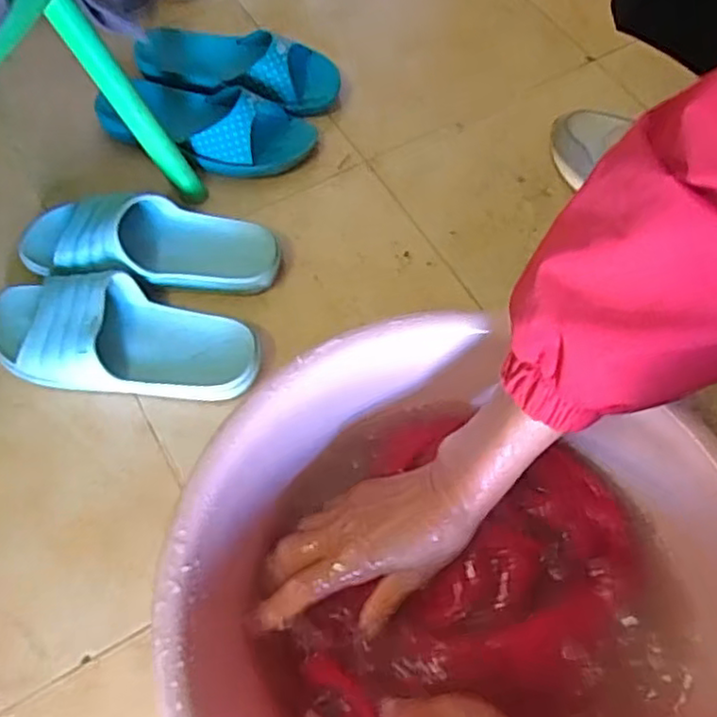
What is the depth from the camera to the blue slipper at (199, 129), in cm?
68.6
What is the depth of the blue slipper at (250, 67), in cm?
72.2
